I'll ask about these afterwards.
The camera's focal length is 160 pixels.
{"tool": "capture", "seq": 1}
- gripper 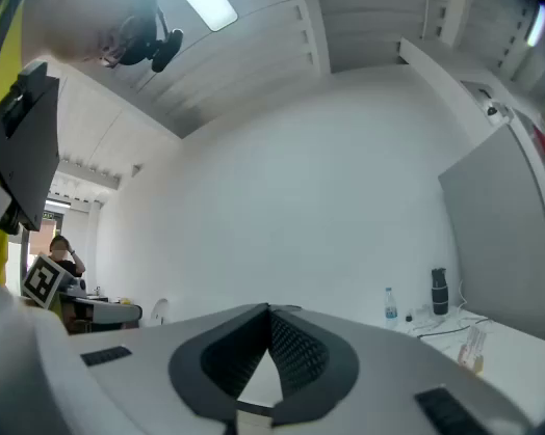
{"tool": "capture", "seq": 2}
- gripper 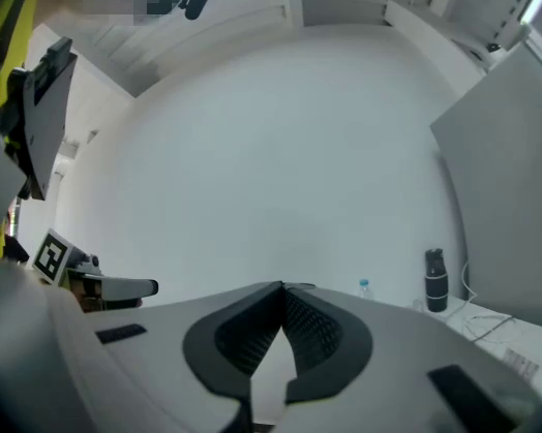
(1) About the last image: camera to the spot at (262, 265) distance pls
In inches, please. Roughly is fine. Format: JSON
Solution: {"value_in": 23}
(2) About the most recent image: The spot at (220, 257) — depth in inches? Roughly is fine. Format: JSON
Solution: {"value_in": 25}
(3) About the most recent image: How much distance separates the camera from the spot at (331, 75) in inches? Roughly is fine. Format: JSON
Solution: {"value_in": 25}
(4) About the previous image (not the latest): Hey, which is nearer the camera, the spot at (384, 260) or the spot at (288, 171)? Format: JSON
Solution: {"value": "spot at (384, 260)"}
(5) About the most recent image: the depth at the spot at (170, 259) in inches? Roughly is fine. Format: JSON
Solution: {"value_in": 28}
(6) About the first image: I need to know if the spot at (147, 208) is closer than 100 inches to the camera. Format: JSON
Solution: {"value": true}
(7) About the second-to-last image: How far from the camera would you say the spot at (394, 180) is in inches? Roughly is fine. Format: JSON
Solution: {"value_in": 33}
